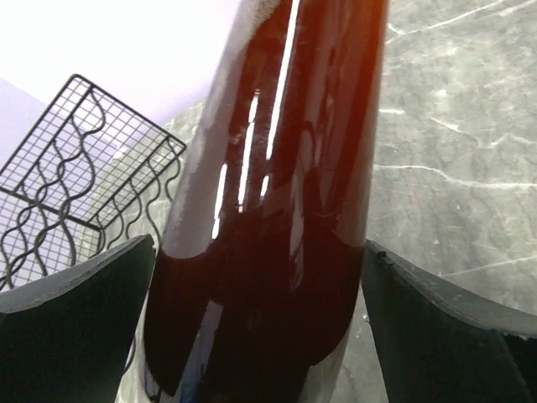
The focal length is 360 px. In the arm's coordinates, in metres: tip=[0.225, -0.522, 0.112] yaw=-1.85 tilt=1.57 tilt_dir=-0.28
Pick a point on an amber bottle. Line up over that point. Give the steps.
Amber bottle: pixel (257, 274)
Where the gripper would land: (366, 312)
Offset right in the image: about 0.027 m (measured parallel to the ground, though from here the point appears left of the landing spot)
Offset up in the image: about -0.033 m (measured parallel to the ground, though from here the point appears above the landing spot)
Image right, in the arm's axes = (cos(yaw), sin(yaw)) = (cos(-1.85), sin(-1.85)) = (-0.276, -0.961)
Image up, in the arm's axes = (-sin(yaw), cos(yaw)) = (0.961, -0.276)
Move = offset right * image right + offset up * image up = 0.027 * (-0.276, -0.961) + (-0.033) * (0.961, -0.276) = (-0.039, -0.017) m
Target = tip + move = (0.225, -0.522) + (-0.039, -0.017) = (0.186, -0.539) m
Length of the move = sqrt((-0.039)^2 + (-0.017)^2) = 0.043 m
Already lined up (within 0.02 m)? 0.043 >= 0.02, so no
